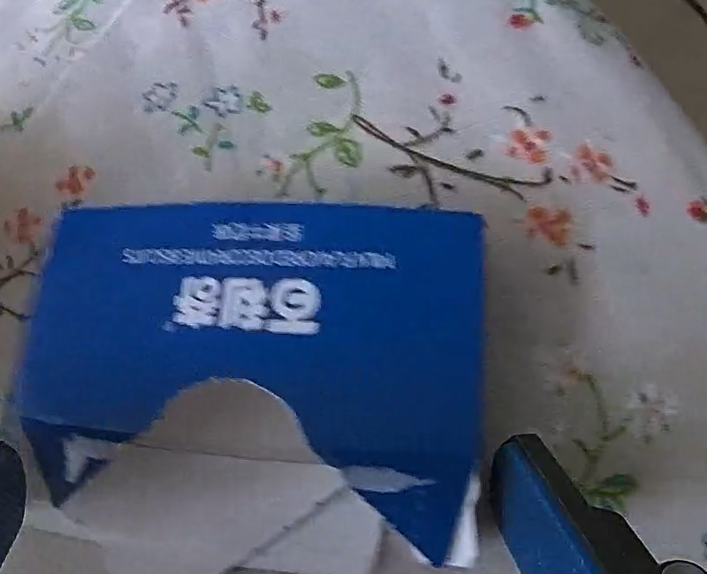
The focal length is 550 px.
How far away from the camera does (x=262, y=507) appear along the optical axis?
0.10 meters

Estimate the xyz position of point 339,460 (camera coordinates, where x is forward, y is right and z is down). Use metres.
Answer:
(0.093, -0.002, 0.027)

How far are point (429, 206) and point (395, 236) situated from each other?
25 mm

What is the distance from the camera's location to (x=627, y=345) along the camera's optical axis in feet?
0.38

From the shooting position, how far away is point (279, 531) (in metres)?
0.10

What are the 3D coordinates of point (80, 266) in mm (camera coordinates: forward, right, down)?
(104, -49, -4)

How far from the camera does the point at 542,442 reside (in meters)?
0.11

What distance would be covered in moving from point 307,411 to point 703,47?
55.9 cm

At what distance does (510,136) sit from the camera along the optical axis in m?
0.13

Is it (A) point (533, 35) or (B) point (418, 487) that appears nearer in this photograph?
(B) point (418, 487)

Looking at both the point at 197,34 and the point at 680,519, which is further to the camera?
the point at 197,34

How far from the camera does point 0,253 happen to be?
137mm

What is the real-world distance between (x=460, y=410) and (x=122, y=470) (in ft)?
0.19

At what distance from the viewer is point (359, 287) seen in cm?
10.2

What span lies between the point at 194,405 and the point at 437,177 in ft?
0.23

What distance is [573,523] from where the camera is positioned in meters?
0.08

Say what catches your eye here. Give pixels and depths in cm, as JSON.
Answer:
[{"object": "torn blue cardboard box", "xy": [261, 335], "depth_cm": 9.8}]
